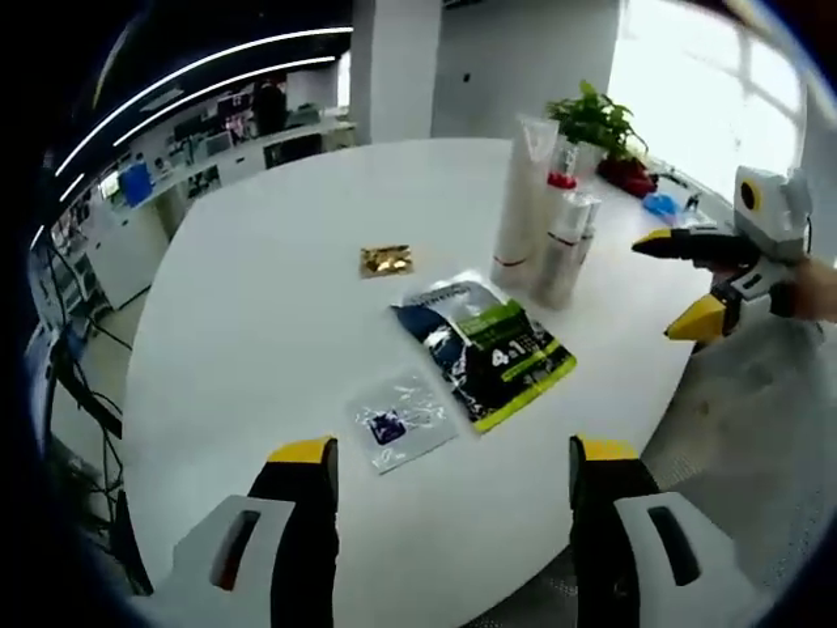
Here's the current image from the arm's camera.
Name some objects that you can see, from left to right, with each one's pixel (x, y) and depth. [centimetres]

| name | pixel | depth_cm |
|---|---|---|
| gold foil packet | [383, 261] | 32.8 |
| clear plastic packet | [399, 420] | 19.3 |
| clear plastic packet | [495, 359] | 23.2 |
| white tube | [535, 140] | 19.2 |
| clear bottle | [556, 271] | 25.5 |
| green potted plant | [600, 127] | 64.2 |
| blue plastic object | [663, 206] | 59.5 |

